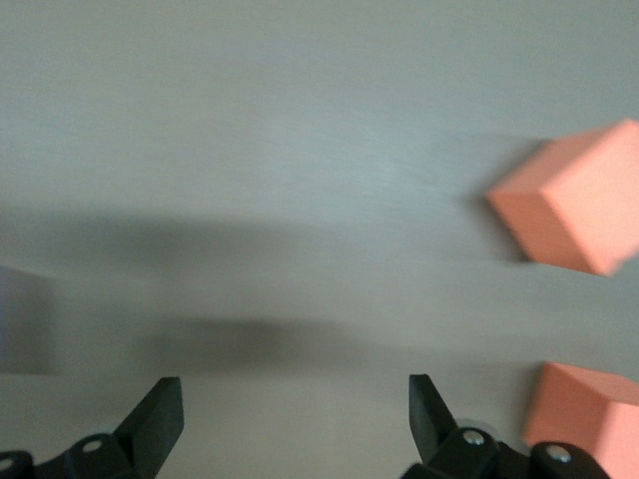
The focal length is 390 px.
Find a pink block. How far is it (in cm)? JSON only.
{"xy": [569, 205], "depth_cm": 20.3}
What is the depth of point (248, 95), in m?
0.242
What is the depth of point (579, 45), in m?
0.254
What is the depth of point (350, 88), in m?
0.246
